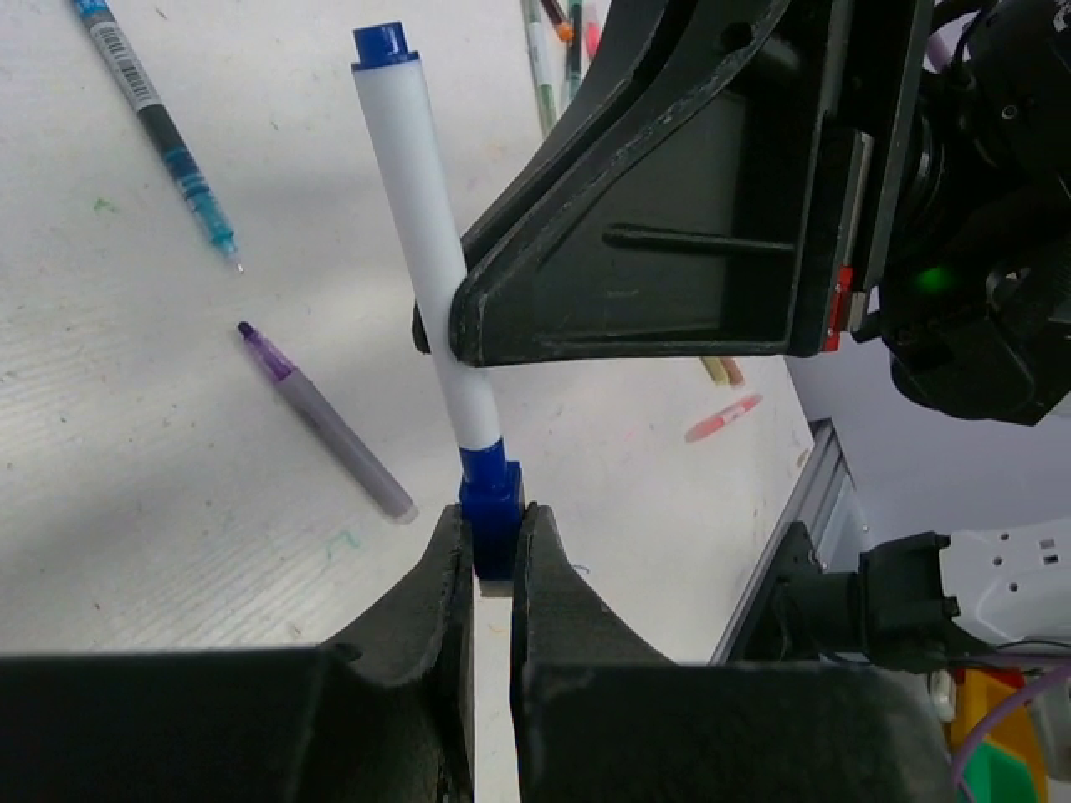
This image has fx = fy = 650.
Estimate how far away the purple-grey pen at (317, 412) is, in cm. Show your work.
Physical span ≈ 10.8 cm
Edge pixels: (240, 325), (411, 520)
Span in the image = sqrt((411 - 240)^2 + (520 - 325)^2) = 259 px
Depth = focal length * physical span / span in the image = 650 * 10.8 / 259 = 27.1 cm
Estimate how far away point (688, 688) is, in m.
0.032
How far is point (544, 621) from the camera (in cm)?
8.4
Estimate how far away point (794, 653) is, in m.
0.512
